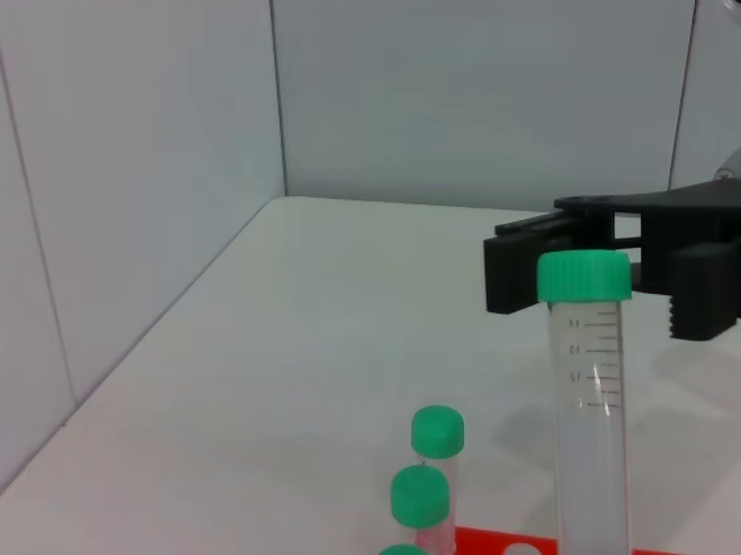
**What would you say the width of the green cap @ (421, 505) is? A rough figure will do. Spell it out.**
Twenty millimetres

